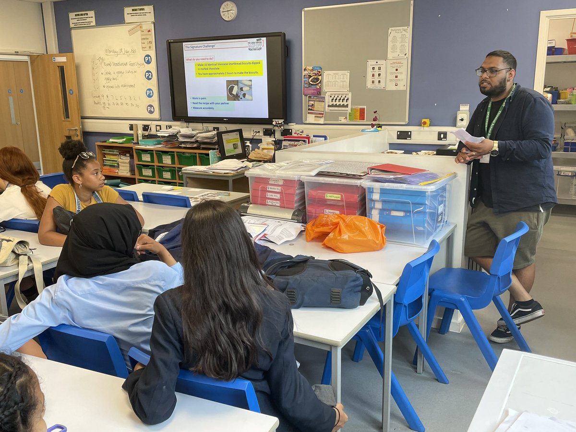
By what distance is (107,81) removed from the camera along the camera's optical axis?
676 centimetres

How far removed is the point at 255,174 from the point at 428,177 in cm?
98

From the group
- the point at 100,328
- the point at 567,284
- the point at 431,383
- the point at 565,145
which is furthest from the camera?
the point at 565,145

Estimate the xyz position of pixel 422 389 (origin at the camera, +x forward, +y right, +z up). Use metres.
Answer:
(2.41, 0.65, -0.84)

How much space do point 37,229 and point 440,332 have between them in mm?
2420

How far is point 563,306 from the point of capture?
10.8 feet

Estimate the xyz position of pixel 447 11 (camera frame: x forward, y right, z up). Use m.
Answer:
(4.62, 1.47, 1.89)

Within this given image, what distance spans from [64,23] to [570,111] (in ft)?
22.2

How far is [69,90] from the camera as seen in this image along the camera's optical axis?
6.84m

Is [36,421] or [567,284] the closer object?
[36,421]

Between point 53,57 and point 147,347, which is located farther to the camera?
point 53,57

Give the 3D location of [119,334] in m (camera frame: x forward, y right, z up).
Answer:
(1.70, -0.57, -0.41)

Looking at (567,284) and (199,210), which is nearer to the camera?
(199,210)

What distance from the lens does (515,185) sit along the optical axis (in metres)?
2.73

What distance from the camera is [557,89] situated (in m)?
6.05

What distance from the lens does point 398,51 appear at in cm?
489

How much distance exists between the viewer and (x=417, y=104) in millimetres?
4941

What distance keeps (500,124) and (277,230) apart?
1382 millimetres

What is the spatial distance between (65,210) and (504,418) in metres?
2.35

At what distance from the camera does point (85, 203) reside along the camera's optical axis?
2.86m

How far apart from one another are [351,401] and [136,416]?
4.42 ft

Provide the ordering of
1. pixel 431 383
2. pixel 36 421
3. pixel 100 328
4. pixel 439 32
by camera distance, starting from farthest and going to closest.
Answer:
pixel 439 32, pixel 431 383, pixel 100 328, pixel 36 421

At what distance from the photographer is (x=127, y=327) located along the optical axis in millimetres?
1687
